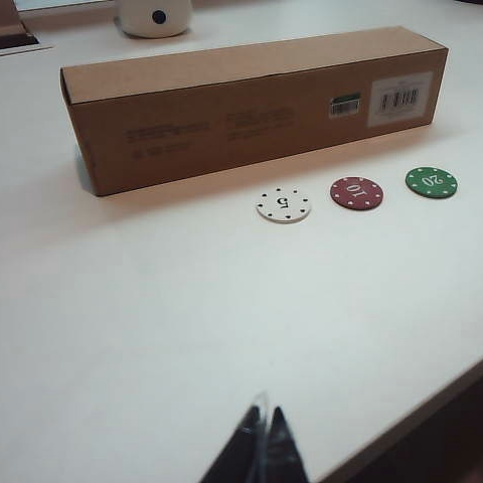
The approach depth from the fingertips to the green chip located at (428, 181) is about 260 mm.
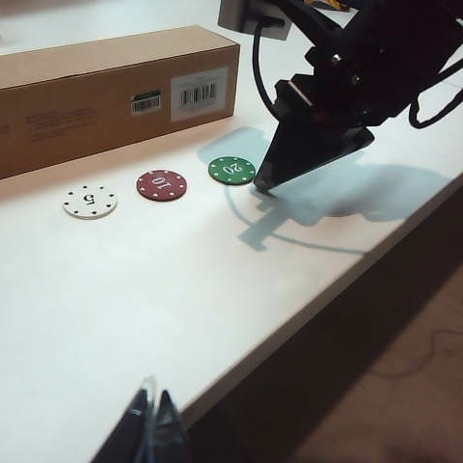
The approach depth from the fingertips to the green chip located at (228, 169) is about 268 mm.
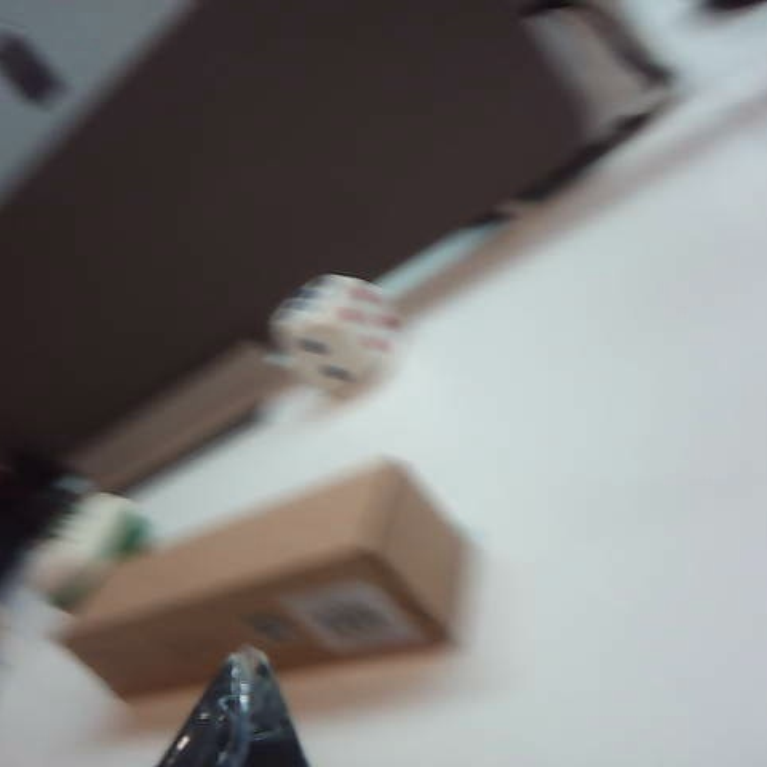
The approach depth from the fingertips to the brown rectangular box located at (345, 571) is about 183 mm.
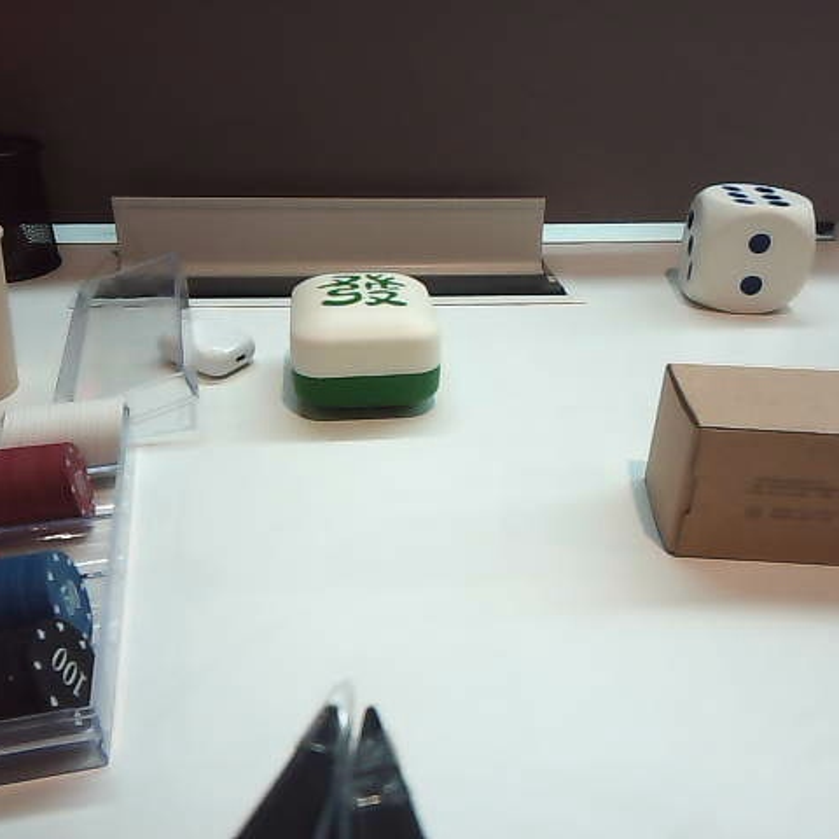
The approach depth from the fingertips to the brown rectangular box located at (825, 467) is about 219 mm.
